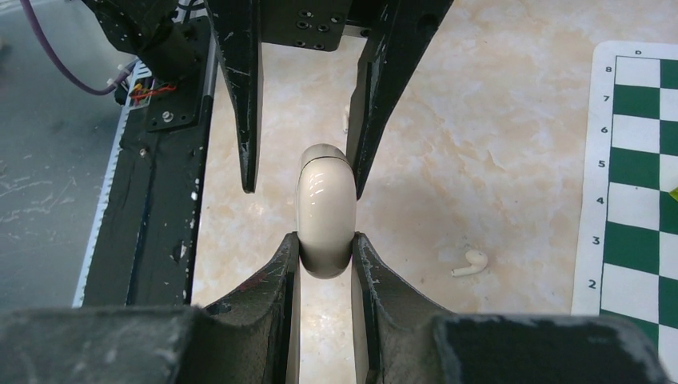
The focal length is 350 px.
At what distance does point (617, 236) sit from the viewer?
0.919 feet

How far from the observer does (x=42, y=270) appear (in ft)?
1.24

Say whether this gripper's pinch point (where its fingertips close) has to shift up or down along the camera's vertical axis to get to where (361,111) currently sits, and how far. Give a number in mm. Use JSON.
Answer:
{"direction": "up", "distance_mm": 55}

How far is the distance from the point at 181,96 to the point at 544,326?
0.49 m

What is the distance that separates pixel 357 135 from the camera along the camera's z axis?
5.83 inches

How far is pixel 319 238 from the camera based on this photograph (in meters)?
0.13

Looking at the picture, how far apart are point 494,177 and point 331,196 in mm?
250

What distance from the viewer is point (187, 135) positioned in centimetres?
42.4

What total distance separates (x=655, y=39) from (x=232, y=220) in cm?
47.3

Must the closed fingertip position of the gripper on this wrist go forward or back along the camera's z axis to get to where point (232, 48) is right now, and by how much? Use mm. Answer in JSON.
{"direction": "back", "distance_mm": 27}

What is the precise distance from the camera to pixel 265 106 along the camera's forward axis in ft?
1.38

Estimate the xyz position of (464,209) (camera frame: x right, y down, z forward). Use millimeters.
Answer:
(115, 14, 317)

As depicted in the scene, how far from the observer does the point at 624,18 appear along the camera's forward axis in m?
0.37

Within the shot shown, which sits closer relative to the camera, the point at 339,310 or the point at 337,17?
the point at 337,17

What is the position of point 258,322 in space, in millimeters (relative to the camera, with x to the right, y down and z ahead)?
(-14, 22, 60)

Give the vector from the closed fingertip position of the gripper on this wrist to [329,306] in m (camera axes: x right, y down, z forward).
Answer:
(-0.004, 0.079, 0.157)

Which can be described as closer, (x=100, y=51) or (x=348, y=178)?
(x=348, y=178)

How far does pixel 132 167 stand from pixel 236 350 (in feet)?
1.45

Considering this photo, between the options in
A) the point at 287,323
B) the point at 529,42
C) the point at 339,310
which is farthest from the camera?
the point at 529,42

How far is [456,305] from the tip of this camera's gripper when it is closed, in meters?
0.18

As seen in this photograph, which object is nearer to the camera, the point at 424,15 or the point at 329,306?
the point at 424,15

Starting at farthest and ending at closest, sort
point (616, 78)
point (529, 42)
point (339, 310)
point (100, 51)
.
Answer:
point (100, 51) → point (529, 42) → point (616, 78) → point (339, 310)

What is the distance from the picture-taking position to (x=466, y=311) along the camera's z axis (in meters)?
0.28

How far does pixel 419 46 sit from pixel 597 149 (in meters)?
0.28

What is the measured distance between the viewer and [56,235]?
1.297ft

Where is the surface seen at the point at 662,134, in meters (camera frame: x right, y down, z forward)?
(0.290, -0.054, 0.307)

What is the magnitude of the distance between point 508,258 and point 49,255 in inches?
18.91
